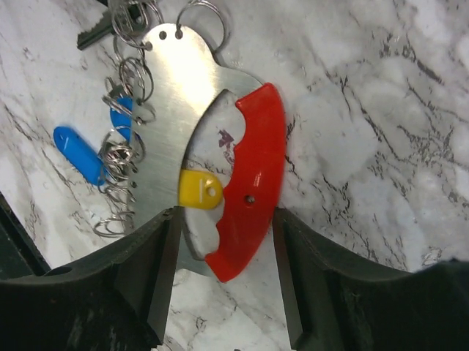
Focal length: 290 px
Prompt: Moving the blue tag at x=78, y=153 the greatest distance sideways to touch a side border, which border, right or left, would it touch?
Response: right

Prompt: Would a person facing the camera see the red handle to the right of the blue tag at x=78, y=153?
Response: no

